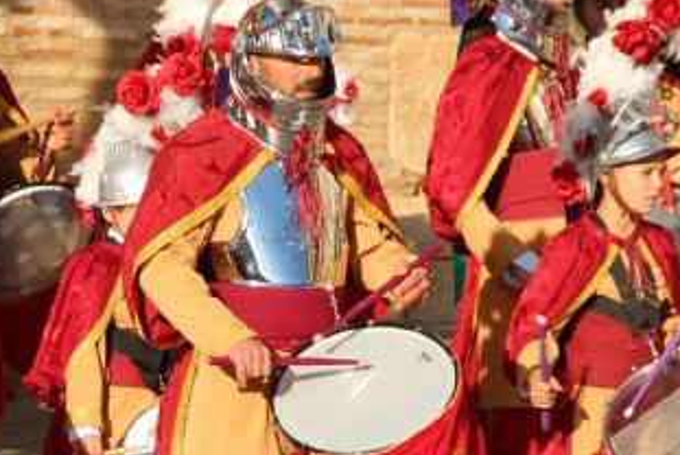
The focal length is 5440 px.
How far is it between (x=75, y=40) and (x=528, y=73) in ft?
27.5

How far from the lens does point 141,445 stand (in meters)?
14.1

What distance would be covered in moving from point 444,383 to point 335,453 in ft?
1.36

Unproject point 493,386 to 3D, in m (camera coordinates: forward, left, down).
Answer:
(15.68, -0.44, 0.46)

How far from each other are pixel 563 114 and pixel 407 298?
271 centimetres

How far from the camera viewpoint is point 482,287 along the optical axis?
1617 centimetres

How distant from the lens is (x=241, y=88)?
536 inches

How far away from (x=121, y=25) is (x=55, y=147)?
281 inches

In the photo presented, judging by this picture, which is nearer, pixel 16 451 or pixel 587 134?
pixel 587 134

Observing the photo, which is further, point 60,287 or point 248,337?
point 60,287

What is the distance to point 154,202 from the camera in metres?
13.4

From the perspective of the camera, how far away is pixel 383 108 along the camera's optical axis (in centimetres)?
2565

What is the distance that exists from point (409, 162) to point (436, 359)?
12.7 meters

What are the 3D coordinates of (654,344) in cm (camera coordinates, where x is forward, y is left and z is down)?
(1390, -80, 30)

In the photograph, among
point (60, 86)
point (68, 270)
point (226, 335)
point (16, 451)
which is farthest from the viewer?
point (60, 86)

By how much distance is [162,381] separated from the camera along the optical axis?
14470 mm

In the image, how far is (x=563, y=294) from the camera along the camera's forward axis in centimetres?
1398

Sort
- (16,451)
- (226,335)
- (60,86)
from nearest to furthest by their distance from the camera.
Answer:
(226,335) < (16,451) < (60,86)

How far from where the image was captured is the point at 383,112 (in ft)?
84.2

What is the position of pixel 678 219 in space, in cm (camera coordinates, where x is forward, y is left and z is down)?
(1687, -105, -2)

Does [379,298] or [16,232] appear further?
[16,232]

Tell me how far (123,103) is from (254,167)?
2046 mm

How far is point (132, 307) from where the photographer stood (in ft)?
44.3
